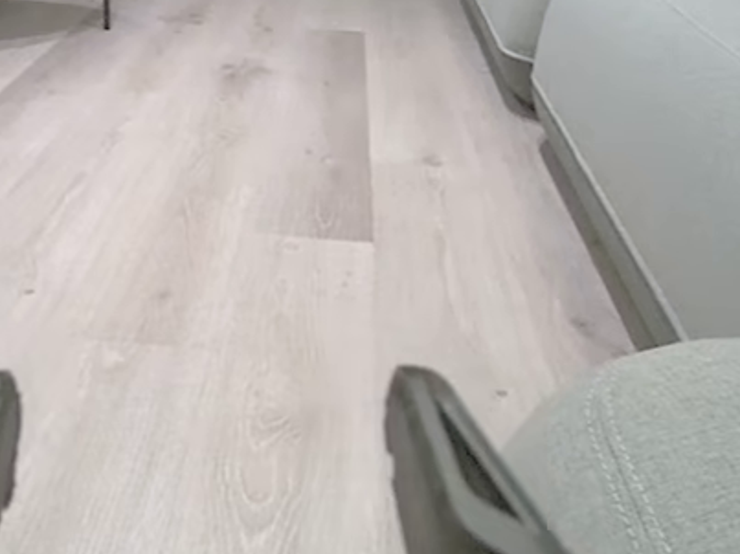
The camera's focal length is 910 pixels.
Along the viewing direction, how far away is the point at (122,228)? Give it in cm. Format: JSON
Answer:
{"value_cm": 128}
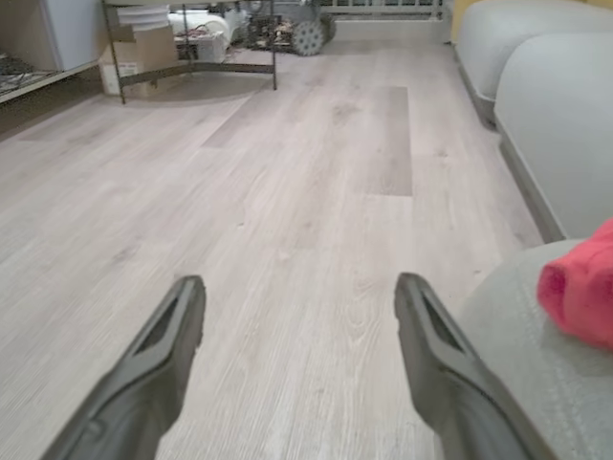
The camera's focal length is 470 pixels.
Along the viewing direction, how far away is the point at (388,115)? Give it in cm. Format: JSON
Answer:
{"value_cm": 199}
